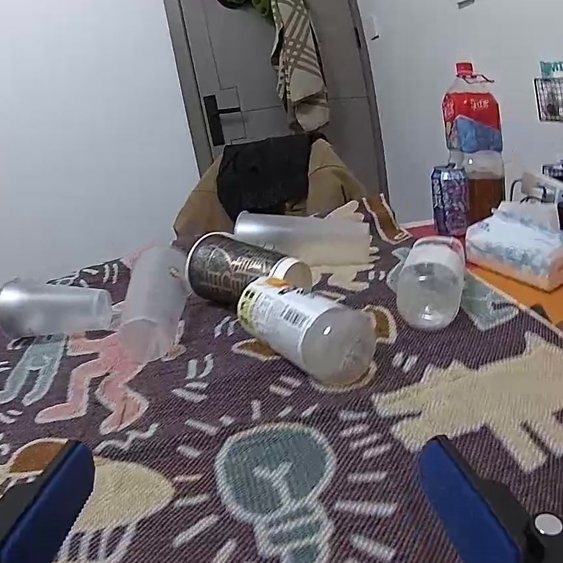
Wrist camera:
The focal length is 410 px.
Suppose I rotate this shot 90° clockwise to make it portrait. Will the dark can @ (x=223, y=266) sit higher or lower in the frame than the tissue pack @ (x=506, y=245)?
higher
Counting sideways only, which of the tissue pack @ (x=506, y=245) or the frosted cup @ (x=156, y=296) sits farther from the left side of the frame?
the tissue pack
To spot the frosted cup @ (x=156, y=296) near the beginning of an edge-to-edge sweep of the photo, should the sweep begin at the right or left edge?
left
